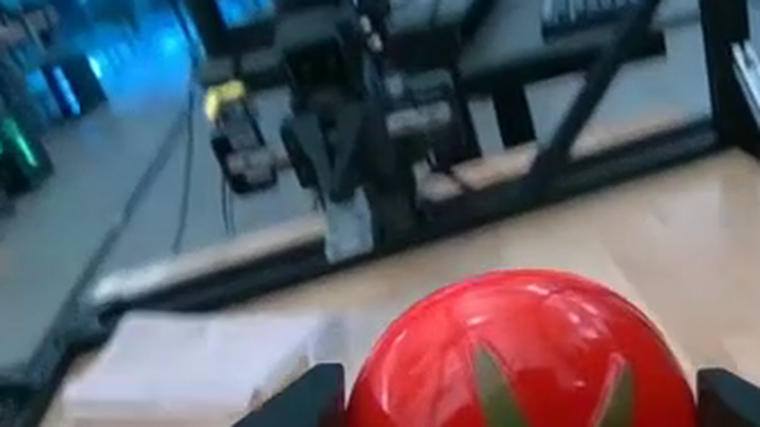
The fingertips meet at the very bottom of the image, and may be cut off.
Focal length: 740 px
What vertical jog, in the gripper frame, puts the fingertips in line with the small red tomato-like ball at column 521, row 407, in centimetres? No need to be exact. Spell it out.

one centimetre up

